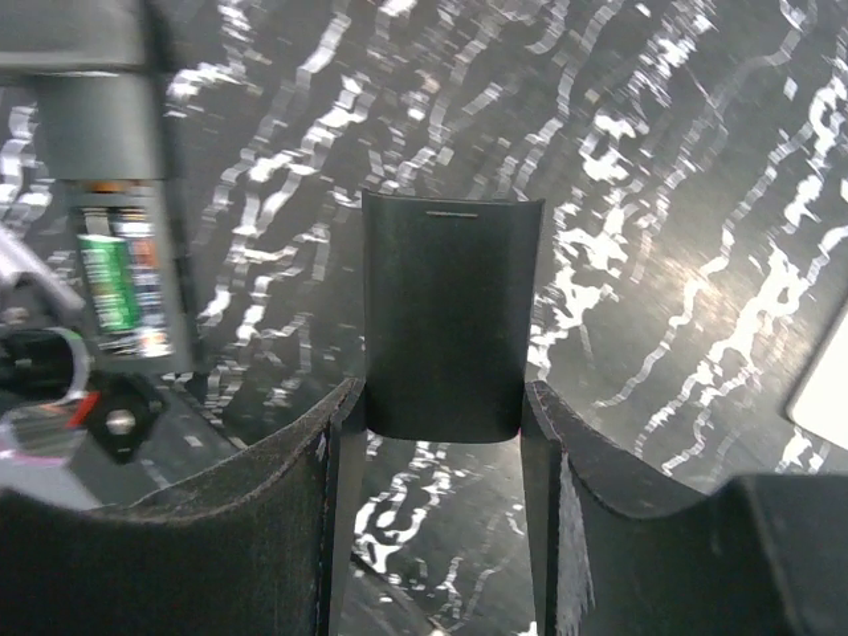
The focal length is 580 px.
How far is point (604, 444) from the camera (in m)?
0.098
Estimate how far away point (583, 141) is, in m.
0.372
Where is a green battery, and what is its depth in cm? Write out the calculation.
Location: (104, 248)
Edge pixels: (102, 235), (118, 331)
Apparent span = √((118 − 102)² + (331 − 235)²) = 97 px
Physical span ≈ 2.9 cm
Distance = focal length × physical span / apparent span = 580 × 2.9 / 97 = 17.3 cm
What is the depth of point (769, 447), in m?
0.338
